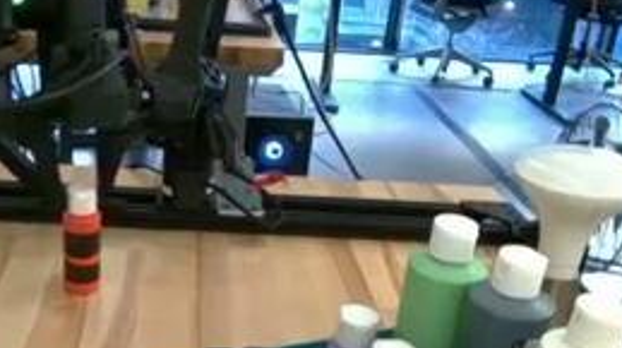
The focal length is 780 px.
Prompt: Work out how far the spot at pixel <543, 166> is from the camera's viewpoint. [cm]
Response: About 63.2 centimetres.

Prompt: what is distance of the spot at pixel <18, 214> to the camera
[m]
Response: About 0.806 metres.

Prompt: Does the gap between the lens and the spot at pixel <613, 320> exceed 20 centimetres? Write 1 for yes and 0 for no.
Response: 1

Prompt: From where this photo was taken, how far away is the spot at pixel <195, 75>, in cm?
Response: About 77.3 centimetres.

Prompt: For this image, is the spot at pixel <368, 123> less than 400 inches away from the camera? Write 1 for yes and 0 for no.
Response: 1

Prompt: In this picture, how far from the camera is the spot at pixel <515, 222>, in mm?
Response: About 897 millimetres.

